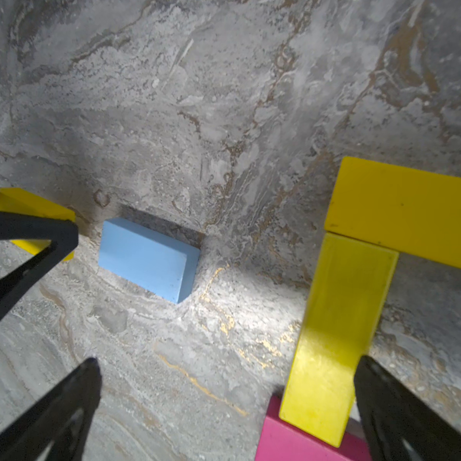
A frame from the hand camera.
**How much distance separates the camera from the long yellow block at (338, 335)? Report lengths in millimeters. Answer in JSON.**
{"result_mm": 115}

